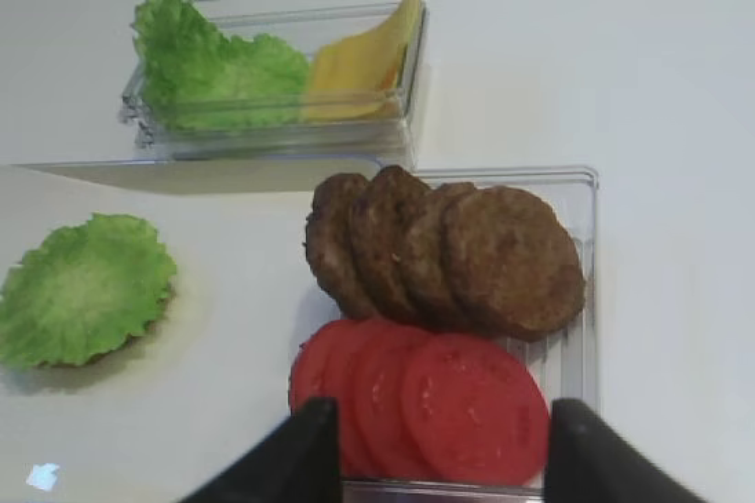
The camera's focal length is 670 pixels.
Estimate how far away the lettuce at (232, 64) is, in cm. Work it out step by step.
Physical span ≈ 11.5 cm
Edge pixels: (142, 64), (307, 64)
Apparent span = 307 − 142 = 165 px
Depth = focal length × physical span / apparent span = 670 × 11.5 / 165 = 46.7 cm
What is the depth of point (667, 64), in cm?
49.6
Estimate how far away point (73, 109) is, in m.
0.566
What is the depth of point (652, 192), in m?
0.433
